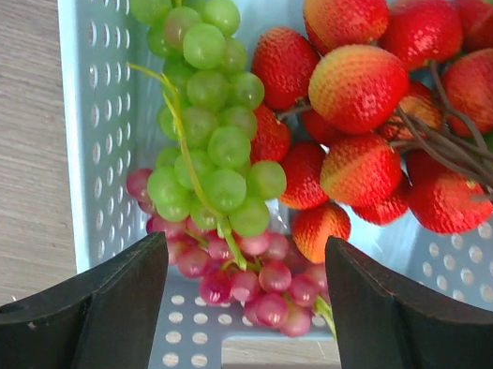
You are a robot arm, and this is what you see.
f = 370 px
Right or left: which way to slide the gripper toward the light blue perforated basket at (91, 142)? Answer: Left
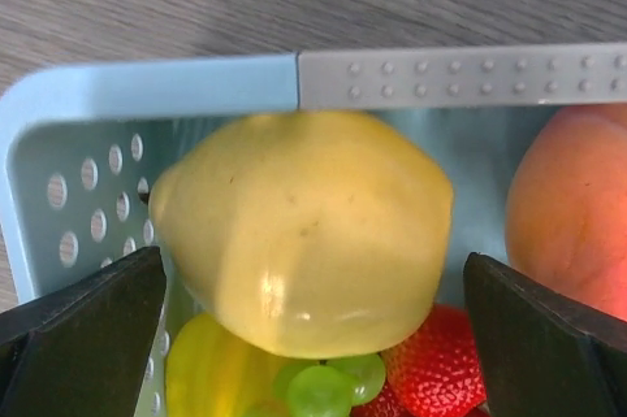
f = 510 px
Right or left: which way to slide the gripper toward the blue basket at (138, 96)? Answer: Left
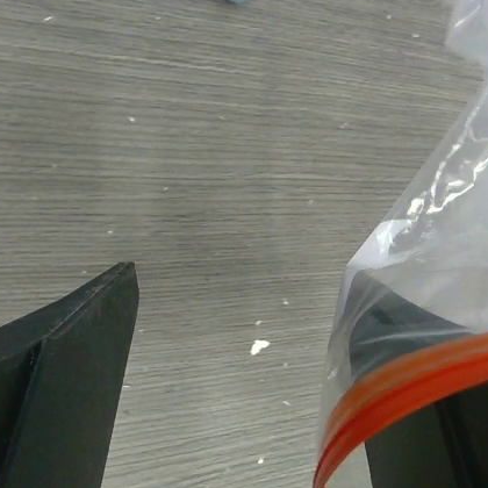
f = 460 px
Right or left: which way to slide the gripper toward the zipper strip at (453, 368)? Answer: Right
